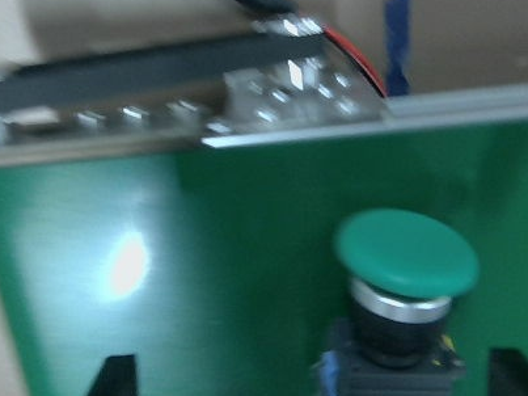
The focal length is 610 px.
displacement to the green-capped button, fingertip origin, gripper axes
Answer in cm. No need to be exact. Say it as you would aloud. right three centimetres / up two centimetres / forward two centimetres
